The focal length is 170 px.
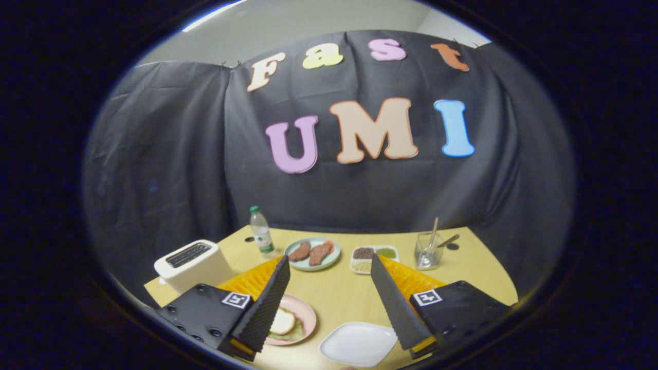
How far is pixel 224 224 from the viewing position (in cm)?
85.1

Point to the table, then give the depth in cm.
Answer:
[339,293], 36.6 cm

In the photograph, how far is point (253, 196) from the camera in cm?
87.8

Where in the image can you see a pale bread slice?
(283, 322)

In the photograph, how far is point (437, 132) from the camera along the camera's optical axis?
0.552 metres

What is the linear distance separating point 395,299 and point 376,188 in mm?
634

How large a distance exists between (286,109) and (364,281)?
86.7cm

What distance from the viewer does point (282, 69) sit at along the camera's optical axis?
2.172ft

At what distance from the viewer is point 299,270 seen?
471 mm

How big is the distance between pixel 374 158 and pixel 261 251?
60.7cm

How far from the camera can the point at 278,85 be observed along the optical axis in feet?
2.255

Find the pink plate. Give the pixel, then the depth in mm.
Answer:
(307, 314), 269 mm

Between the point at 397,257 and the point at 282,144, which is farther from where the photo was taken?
the point at 282,144

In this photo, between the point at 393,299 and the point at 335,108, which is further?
the point at 335,108

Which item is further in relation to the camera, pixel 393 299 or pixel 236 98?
pixel 236 98

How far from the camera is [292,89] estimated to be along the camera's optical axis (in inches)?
26.58

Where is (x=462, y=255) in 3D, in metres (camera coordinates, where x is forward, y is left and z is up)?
(0.406, -0.437, -0.250)

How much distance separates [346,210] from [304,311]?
0.531 m

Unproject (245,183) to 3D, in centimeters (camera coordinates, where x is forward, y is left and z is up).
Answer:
(87.2, 50.6, 5.6)

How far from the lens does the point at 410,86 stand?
529 millimetres
